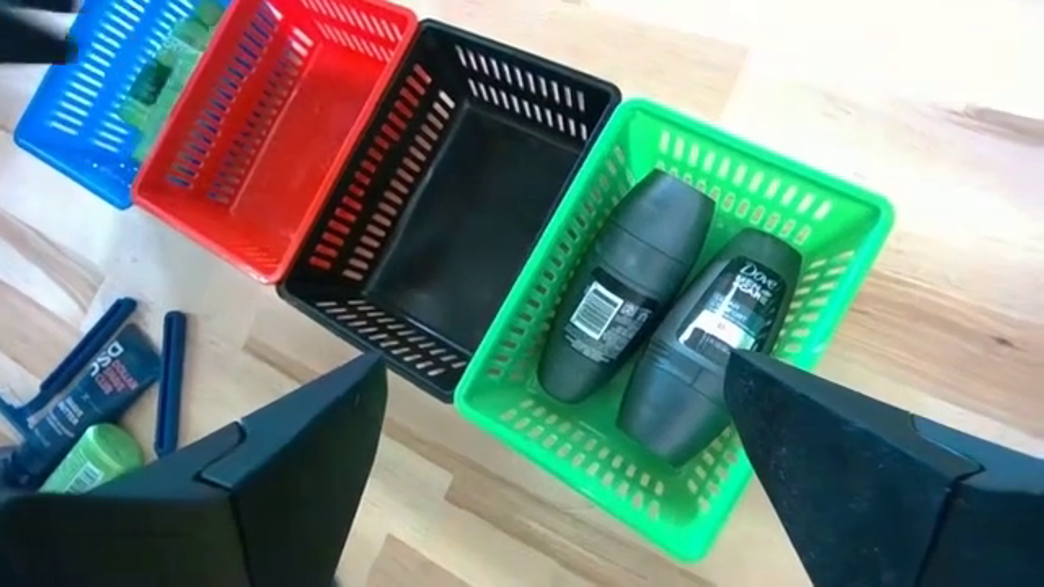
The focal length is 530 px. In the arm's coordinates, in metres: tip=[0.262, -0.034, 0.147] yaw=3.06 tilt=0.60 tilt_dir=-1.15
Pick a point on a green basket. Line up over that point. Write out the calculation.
Green basket: at (774, 196)
Going straight down, the gripper lands at: (635, 379)
Error right in the image ≈ 0.060 m
Error up in the image ≈ 0.076 m
Image right, in the arm's axes = (cos(yaw), sin(yaw)) = (cos(3.06), sin(3.06)) = (-0.997, 0.082)
Image up, in the arm's axes = (-sin(yaw), cos(yaw)) = (-0.082, -0.997)
Move = error right · image right + error up · image up = 0.060 · (-0.997, 0.082) + 0.076 · (-0.082, -0.997) = (-0.066, -0.071) m
New position = tip + move = (0.262, -0.034) + (-0.066, -0.071) = (0.196, -0.105) m
Distance to move = √((-0.066)² + (-0.071)²) = 0.097 m
Lined up already (within 0.02 m)? 0.097 ≥ 0.02, so no
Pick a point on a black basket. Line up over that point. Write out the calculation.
Black basket: at (483, 127)
Going straight down, the gripper lands at: (635, 379)
Error right in the image ≈ -0.083 m
Error up in the image ≈ 0.139 m
Image right, in the arm's axes = (cos(yaw), sin(yaw)) = (cos(3.06), sin(3.06)) = (-0.997, 0.082)
Image up, in the arm's axes = (-sin(yaw), cos(yaw)) = (-0.082, -0.997)
Move = error right · image right + error up · image up = -0.083 · (-0.997, 0.082) + 0.139 · (-0.082, -0.997) = (0.071, -0.145) m
New position = tip + move = (0.262, -0.034) + (0.071, -0.145) = (0.333, -0.179) m
Distance to move = √(0.071² + (-0.145)²) = 0.161 m
Lined up already (within 0.02 m)? 0.161 ≥ 0.02, so no
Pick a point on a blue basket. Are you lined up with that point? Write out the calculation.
Blue basket: at (70, 131)
Going straight down, the gripper lands at: (635, 379)
Error right in the image ≈ -0.350 m
Error up in the image ≈ 0.156 m
Image right, in the arm's axes = (cos(yaw), sin(yaw)) = (cos(3.06), sin(3.06)) = (-0.997, 0.082)
Image up, in the arm's axes = (-sin(yaw), cos(yaw)) = (-0.082, -0.997)
Move = error right · image right + error up · image up = -0.350 · (-0.997, 0.082) + 0.156 · (-0.082, -0.997) = (0.336, -0.184) m
New position = tip + move = (0.262, -0.034) + (0.336, -0.184) = (0.598, -0.218) m
Distance to move = √(0.336² + (-0.184)²) = 0.383 m
Lined up (within 0.02 m)? 0.383 ≥ 0.02, so no
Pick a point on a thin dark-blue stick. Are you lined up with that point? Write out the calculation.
Thin dark-blue stick: at (175, 325)
Going straight down, the gripper lands at: (635, 379)
Error right in the image ≈ -0.284 m
Error up in the image ≈ 0.032 m
Image right, in the arm's axes = (cos(yaw), sin(yaw)) = (cos(3.06), sin(3.06)) = (-0.997, 0.082)
Image up, in the arm's axes = (-sin(yaw), cos(yaw)) = (-0.082, -0.997)
Move = error right · image right + error up · image up = -0.284 · (-0.997, 0.082) + 0.032 · (-0.082, -0.997) = (0.281, -0.055) m
New position = tip + move = (0.262, -0.034) + (0.281, -0.055) = (0.543, -0.089) m
Distance to move = √(0.281² + (-0.055)²) = 0.286 m
Lined up (within 0.02 m)? 0.286 ≥ 0.02, so no
